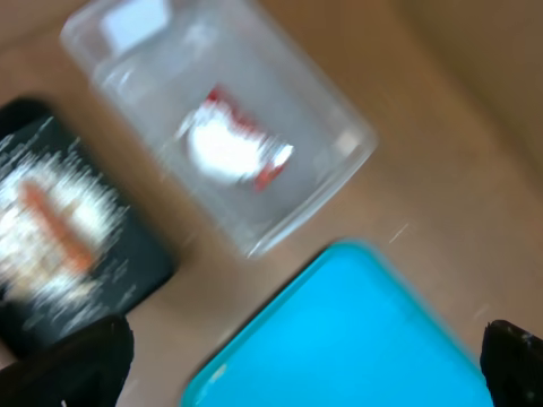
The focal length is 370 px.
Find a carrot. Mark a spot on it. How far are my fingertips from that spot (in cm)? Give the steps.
Where the fingertips would meet: at (305, 334), depth ~ 9.5 cm
Carrot: at (79, 258), depth ~ 41.2 cm
Ahead = object depth - fingertip depth = 41.2 - 9.5 = 31.7 cm
Right of the fingertips ~ -25.8 cm
Down from the fingertips ~ 2.7 cm
Distance = sqrt(ahead**2 + right**2 + down**2) = sqrt(31.7**2 + (-25.8)**2 + 2.7**2) = 41.0 cm
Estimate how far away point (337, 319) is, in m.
0.473
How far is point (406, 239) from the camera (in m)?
0.519
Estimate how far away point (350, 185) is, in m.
0.517
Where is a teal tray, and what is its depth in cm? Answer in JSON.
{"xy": [344, 345], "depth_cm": 46.9}
